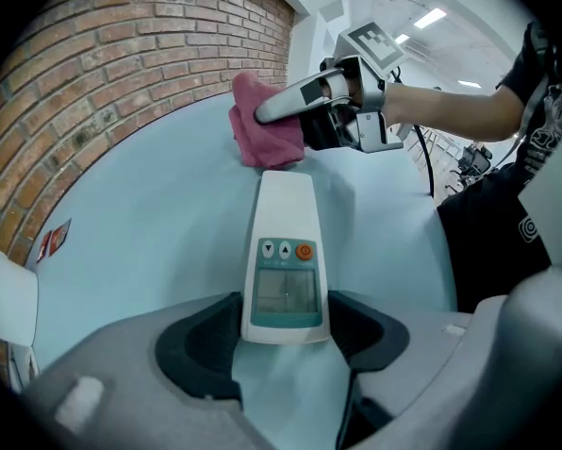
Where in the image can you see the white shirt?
I can't spot any white shirt.
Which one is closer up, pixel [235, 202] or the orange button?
The orange button
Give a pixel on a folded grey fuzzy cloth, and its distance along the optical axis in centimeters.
This image doesn't seem to have a folded grey fuzzy cloth in it.
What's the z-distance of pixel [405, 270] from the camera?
12.1 centimetres
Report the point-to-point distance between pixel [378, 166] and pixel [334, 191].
14.6 centimetres
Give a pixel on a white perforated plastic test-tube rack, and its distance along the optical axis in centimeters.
I don't see the white perforated plastic test-tube rack anywhere in the frame.
